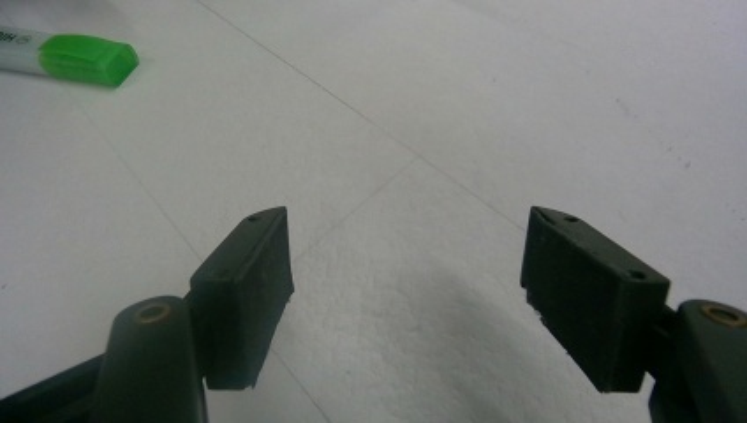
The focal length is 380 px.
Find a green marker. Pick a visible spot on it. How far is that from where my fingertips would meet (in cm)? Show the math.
Where the fingertips would meet: at (403, 233), depth ≈ 11.2 cm
Green marker: at (66, 57), depth ≈ 19.2 cm
Ahead = object depth - fingertip depth = 19.2 - 11.2 = 8.0 cm
Right of the fingertips ≈ -16.3 cm
Down from the fingertips ≈ -8.4 cm
Total distance = √(ahead² + right² + down²) = √(8.0² + (-16.3)² + (-8.4)²) = 20.0 cm
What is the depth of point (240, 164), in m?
0.168
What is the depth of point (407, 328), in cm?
12.8
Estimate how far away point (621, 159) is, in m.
0.161
